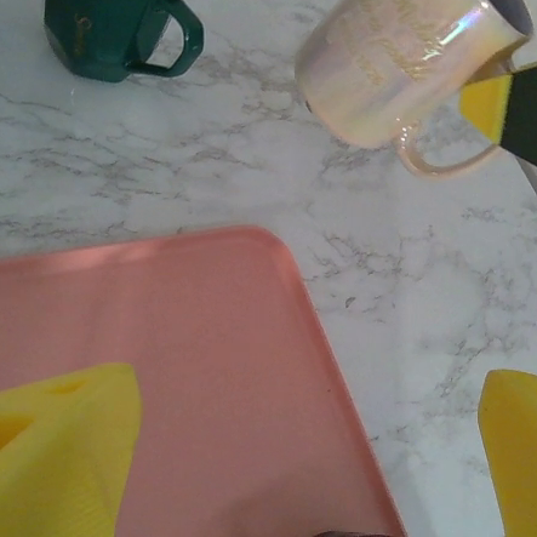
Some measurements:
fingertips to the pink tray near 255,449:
22.3 cm
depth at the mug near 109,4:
28.3 cm
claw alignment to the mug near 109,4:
Left by 12.4 cm / up by 5.9 cm
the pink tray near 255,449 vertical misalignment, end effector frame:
Down by 18.2 cm
